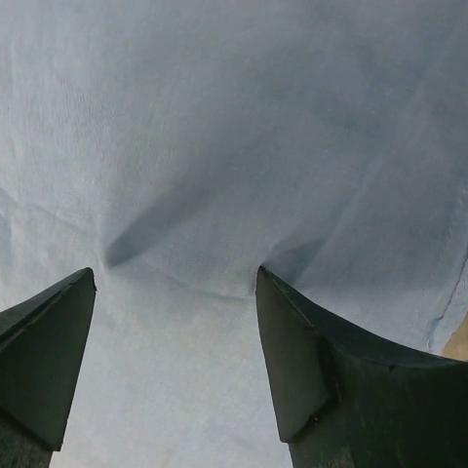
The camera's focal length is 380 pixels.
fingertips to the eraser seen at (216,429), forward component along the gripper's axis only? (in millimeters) Not visible
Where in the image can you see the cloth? (161,128)
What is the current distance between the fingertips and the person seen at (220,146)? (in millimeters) Person not visible
